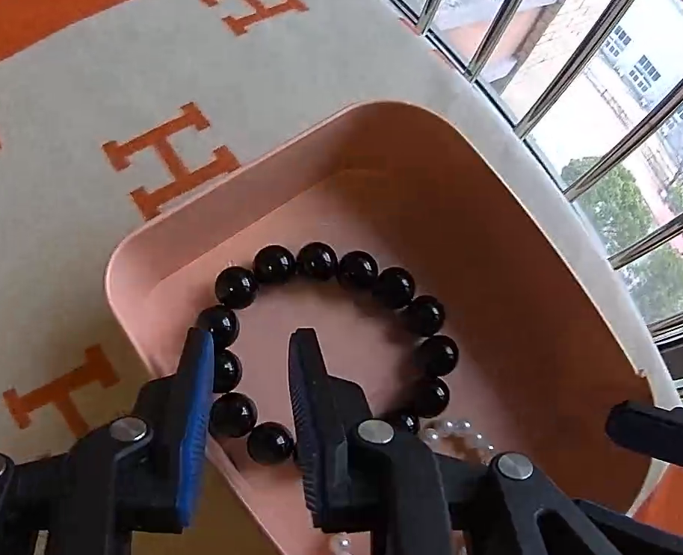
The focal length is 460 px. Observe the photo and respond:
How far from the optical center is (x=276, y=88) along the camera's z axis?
19.6 cm

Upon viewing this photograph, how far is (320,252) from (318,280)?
0.01 metres

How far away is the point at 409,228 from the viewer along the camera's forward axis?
0.612 feet

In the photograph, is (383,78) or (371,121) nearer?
(371,121)

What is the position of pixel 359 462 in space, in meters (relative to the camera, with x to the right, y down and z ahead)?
(0.004, 0.034, 0.079)

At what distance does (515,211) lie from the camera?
6.04 inches

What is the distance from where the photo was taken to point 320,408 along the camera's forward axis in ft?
0.30

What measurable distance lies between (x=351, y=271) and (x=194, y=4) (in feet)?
0.54

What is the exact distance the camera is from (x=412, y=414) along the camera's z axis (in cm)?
15.4

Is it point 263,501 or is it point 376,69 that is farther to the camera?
point 376,69

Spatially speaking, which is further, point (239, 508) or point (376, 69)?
point (376, 69)

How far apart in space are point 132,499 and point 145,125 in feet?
0.53

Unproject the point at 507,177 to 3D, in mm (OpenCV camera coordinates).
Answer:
(82, -46, 210)

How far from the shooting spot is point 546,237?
14.8 cm

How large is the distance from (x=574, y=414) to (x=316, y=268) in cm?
12.5

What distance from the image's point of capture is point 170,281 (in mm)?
158

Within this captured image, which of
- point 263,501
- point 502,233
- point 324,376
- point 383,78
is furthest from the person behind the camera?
point 383,78

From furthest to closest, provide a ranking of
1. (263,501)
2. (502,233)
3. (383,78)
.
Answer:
(383,78) → (502,233) → (263,501)

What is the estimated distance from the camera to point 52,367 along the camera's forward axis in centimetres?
14.1

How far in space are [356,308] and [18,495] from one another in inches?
5.14

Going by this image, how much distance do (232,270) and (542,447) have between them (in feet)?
0.47

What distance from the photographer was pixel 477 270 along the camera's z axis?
18.2 cm

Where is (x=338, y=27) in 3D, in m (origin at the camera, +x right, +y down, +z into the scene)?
(0.003, -0.130, 0.217)
